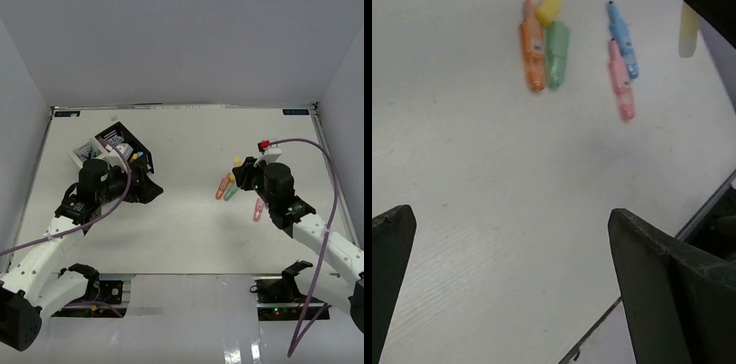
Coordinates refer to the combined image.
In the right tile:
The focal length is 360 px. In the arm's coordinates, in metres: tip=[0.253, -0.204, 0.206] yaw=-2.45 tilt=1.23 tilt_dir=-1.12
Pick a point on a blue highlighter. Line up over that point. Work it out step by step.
Blue highlighter: pixel (622, 26)
Where the gripper would land: (394, 244)
Gap right in the picture ≈ 0.275 m
Gap up in the picture ≈ 0.312 m
Picture right, in the arm's axes = (cos(yaw), sin(yaw)) = (cos(-2.45), sin(-2.45)) = (-0.770, -0.638)
Picture up, in the arm's axes = (-sin(yaw), cos(yaw)) = (0.638, -0.770)
Move = gap right × picture right + gap up × picture up = 0.275 × (-0.770, -0.638) + 0.312 × (0.638, -0.770) = (-0.013, -0.416) m
Goal = tip + move = (0.253, -0.204) + (-0.013, -0.416) = (0.240, -0.620) m
Length of the move = √((-0.013)² + (-0.416)²) = 0.416 m
Lined up already (within 0.02 m)? 0.416 ≥ 0.02, so no
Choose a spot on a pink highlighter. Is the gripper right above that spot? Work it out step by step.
Pink highlighter: pixel (620, 81)
Where the gripper would land: (394, 244)
Gap right in the picture ≈ 0.268 m
Gap up in the picture ≈ 0.226 m
Picture right, in the arm's axes = (cos(yaw), sin(yaw)) = (cos(-2.45), sin(-2.45)) = (-0.770, -0.638)
Picture up, in the arm's axes = (-sin(yaw), cos(yaw)) = (0.638, -0.770)
Move = gap right × picture right + gap up × picture up = 0.268 × (-0.770, -0.638) + 0.226 × (0.638, -0.770) = (-0.062, -0.345) m
Goal = tip + move = (0.253, -0.204) + (-0.062, -0.345) = (0.191, -0.549) m
Length of the move = √((-0.062)² + (-0.345)²) = 0.351 m
Lined up (within 0.02 m)? 0.351 ≥ 0.02, so no
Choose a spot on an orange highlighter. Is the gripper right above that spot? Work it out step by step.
Orange highlighter: pixel (531, 45)
Where the gripper would land: (394, 244)
Gap right in the picture ≈ 0.123 m
Gap up in the picture ≈ 0.225 m
Picture right, in the arm's axes = (cos(yaw), sin(yaw)) = (cos(-2.45), sin(-2.45)) = (-0.770, -0.638)
Picture up, in the arm's axes = (-sin(yaw), cos(yaw)) = (0.638, -0.770)
Move = gap right × picture right + gap up × picture up = 0.123 × (-0.770, -0.638) + 0.225 × (0.638, -0.770) = (0.049, -0.252) m
Goal = tip + move = (0.253, -0.204) + (0.049, -0.252) = (0.302, -0.456) m
Length of the move = √(0.049² + (-0.252)²) = 0.257 m
Lined up (within 0.02 m)? 0.257 ≥ 0.02, so no
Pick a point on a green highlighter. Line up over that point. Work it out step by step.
Green highlighter: pixel (557, 54)
Where the gripper would land: (394, 244)
Gap right in the picture ≈ 0.162 m
Gap up in the picture ≈ 0.230 m
Picture right, in the arm's axes = (cos(yaw), sin(yaw)) = (cos(-2.45), sin(-2.45)) = (-0.770, -0.638)
Picture up, in the arm's axes = (-sin(yaw), cos(yaw)) = (0.638, -0.770)
Move = gap right × picture right + gap up × picture up = 0.162 × (-0.770, -0.638) + 0.230 × (0.638, -0.770) = (0.022, -0.280) m
Goal = tip + move = (0.253, -0.204) + (0.022, -0.280) = (0.275, -0.484) m
Length of the move = √(0.022² + (-0.280)²) = 0.281 m
Lined up already (within 0.02 m)? 0.281 ≥ 0.02, so no
